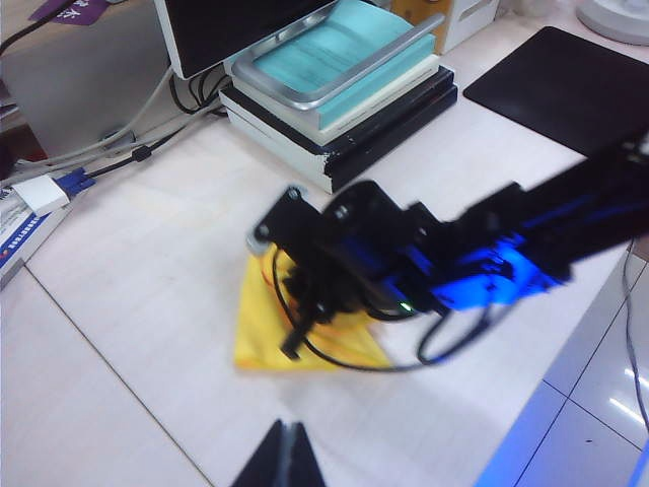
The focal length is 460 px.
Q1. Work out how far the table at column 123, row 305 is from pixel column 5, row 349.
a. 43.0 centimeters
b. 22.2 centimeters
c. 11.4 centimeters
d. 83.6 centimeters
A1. c.

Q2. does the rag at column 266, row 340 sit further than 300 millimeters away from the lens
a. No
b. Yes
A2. b.

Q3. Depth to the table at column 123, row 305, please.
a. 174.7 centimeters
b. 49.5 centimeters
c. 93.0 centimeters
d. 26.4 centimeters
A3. b.

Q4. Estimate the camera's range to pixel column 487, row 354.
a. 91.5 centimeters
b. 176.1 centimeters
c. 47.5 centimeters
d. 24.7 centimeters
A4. c.

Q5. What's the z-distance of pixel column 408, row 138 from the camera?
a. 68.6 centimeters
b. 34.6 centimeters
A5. a.

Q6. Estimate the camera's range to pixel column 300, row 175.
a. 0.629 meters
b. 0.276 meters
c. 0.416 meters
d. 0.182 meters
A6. a.

